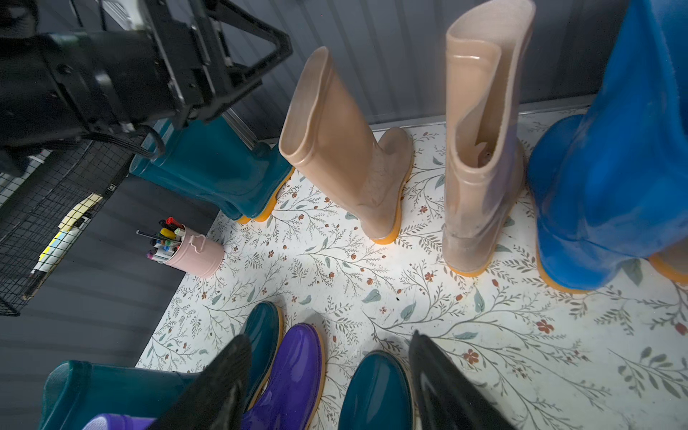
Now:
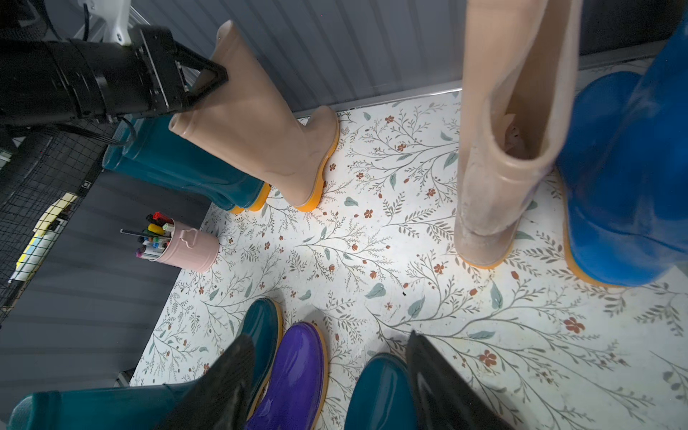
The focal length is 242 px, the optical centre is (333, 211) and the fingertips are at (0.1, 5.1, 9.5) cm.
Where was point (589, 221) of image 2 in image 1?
[552, 233]
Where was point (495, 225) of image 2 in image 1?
[468, 226]
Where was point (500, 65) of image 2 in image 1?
[468, 102]
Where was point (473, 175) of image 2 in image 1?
[451, 188]
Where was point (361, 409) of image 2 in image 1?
[355, 406]
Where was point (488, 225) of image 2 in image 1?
[463, 227]
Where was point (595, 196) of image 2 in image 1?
[554, 212]
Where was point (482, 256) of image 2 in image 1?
[464, 262]
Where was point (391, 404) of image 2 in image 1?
[383, 400]
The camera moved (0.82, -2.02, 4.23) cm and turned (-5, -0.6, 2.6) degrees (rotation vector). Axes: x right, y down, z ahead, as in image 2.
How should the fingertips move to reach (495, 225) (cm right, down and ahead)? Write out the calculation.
In image 1: (468, 226)
Lens distortion: small
Without the rotation = (468, 226) rotated by (5, 0.6, -2.6) degrees = (471, 199)
Disparity in y = 199 - 225 = -26 px
Pixels from centre = 199 - 211 = -12 px
Depth = (focal length * move down - pixels from centre * move ahead) / disparity = (242 * (-2.02) - (-12) * 4.23) / (-26) = (-488.84 - (-50.76)) / (-26) = -438.08 / (-26) = 16.8 cm
Right of the camera = (x - centre x) * depth / focal length = (495 - 333) * 16.8 / 242 = 11.2 cm
Down from the camera = (y - centre y) * depth / focal length = (225 - 211) * 16.8 / 242 = 1.0 cm
Offset = (right, down, depth) - fingertips = (11.2, 1.0, 16.8) - (0.1, 5.1, 9.5) = (11.1, -4.1, 7.3) cm
Between the fingers? no
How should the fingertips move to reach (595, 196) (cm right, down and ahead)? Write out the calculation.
In image 1: (554, 212)
Lens distortion: small
Without the rotation = (554, 212) rotated by (5, 0.6, -2.6) degrees = (559, 180)
Disparity in x = 559 - 595 = -36 px
Pixels from centre = 559 - 333 = 226 px
Depth = (focal length * move right - pixels from centre * move ahead) / disparity = (242 * 0.82 - 226 * 4.23) / (-36) = (198.44 - 955.98) / (-36) = -757.54 / (-36) = 21.0 cm
Right of the camera ~ 22.9 cm
Down from the camera ~ -1.1 cm
Offset = (right, down, depth) - fingertips = (22.9, -1.1, 21.0) - (0.1, 5.1, 9.5) = (22.8, -6.2, 11.5) cm
Between the fingers? no
